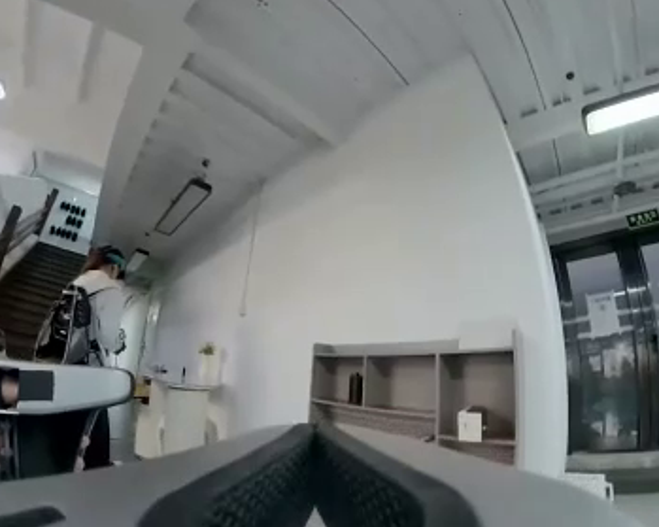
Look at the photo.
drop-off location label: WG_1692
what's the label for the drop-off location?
it's WG_1692
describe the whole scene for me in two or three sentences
it's a wide, tilted view of an indoor space with tall white walls and a white beamed ceiling. a grey shelf unit with a few small items stands against the wall, with dark-framed glass doors to the right. on the left, a person wearing a backpack stands near a staircase, and the gripper's dark fingers are at the bottom.
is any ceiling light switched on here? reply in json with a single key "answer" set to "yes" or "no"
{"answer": "yes"}
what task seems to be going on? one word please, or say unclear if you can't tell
unclear
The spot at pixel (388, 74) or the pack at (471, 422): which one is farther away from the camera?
spot at pixel (388, 74)
